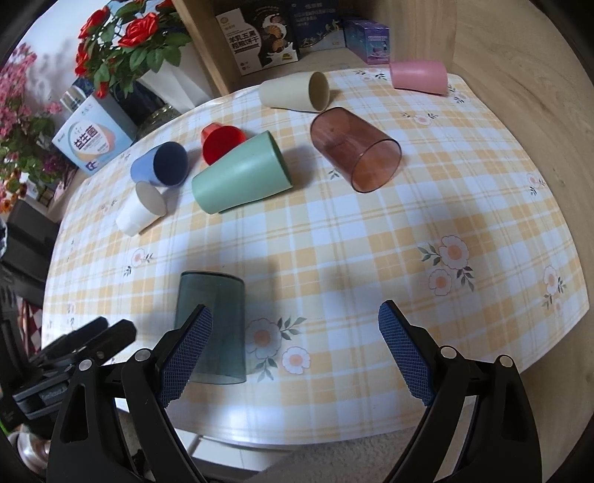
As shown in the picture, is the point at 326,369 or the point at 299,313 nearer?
the point at 326,369

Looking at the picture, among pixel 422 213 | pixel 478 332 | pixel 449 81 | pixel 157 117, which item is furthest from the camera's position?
pixel 157 117

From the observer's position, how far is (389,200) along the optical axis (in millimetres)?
238

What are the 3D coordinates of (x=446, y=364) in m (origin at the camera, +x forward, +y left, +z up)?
(0.061, -0.056, -0.042)

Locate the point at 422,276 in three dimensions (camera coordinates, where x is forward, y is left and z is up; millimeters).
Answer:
(198, -126, -28)

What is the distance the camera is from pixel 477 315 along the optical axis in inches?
6.53

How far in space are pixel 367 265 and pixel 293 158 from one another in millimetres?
174

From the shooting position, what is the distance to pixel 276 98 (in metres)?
0.32

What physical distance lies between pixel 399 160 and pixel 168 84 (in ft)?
1.57

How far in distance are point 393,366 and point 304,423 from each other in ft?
0.32

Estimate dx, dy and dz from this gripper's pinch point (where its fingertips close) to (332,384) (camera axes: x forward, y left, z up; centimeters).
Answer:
(4.8, -3.4, -8.6)

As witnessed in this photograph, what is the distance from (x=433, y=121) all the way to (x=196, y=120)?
0.46 m

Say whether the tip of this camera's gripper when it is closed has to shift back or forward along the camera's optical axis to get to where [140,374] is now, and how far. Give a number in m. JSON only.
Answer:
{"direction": "back", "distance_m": 0.072}

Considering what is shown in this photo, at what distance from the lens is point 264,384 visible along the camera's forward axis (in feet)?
0.62

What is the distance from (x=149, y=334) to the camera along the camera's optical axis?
0.772ft

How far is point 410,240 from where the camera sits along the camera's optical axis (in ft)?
0.70

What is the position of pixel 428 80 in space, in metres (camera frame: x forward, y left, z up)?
(0.280, -0.247, 0.303)

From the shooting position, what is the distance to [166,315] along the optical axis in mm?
240

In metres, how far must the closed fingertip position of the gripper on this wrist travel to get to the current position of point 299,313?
0.09

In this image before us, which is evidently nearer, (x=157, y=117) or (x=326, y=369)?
(x=326, y=369)

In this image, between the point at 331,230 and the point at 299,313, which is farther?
the point at 331,230

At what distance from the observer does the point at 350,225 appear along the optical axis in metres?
0.24

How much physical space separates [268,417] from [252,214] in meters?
0.22

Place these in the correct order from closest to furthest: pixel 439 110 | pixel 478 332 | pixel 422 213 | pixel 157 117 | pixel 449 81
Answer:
pixel 478 332, pixel 422 213, pixel 439 110, pixel 449 81, pixel 157 117

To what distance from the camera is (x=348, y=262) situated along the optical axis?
221mm

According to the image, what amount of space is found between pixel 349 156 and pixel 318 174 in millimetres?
73

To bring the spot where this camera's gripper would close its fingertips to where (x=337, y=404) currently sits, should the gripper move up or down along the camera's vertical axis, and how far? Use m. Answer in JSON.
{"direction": "down", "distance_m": 0.104}
